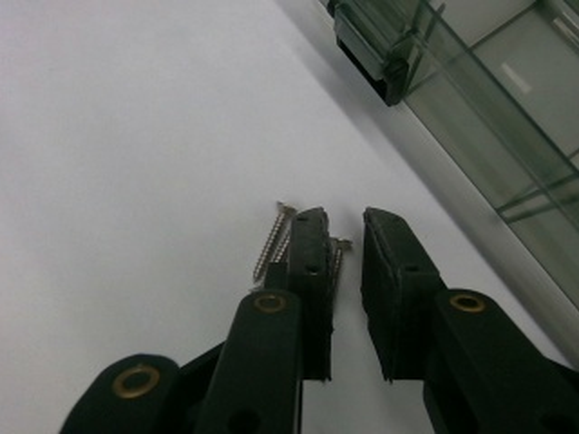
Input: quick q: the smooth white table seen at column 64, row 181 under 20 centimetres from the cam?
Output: Yes.
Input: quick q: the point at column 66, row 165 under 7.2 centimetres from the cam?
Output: No.
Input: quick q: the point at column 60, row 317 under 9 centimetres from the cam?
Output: No.
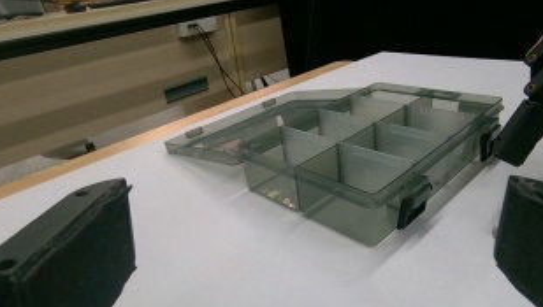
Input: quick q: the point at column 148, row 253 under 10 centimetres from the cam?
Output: No.
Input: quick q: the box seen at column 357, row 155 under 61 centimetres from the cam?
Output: Yes.
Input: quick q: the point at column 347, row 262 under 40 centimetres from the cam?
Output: Yes.
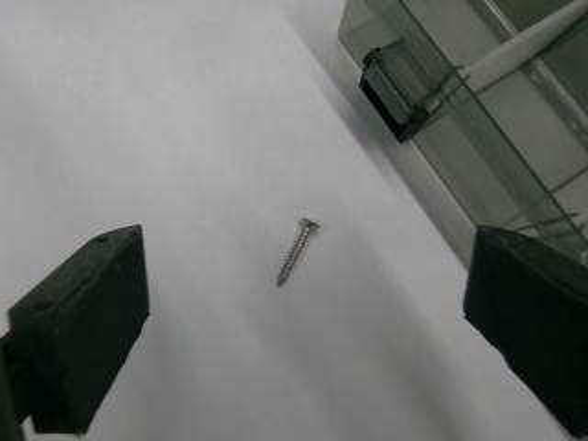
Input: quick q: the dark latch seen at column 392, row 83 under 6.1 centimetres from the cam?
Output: No.
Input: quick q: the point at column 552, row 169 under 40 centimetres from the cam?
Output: Yes.
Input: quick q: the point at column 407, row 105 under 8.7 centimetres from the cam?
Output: No.
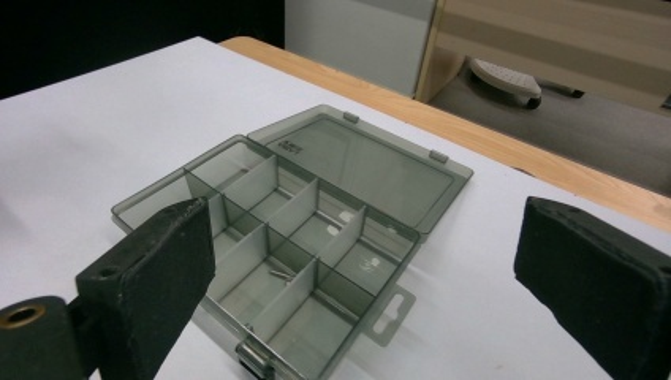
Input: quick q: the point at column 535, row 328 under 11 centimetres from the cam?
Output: No.
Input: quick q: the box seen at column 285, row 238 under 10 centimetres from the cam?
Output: No.
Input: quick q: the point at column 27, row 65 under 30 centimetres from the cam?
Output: No.
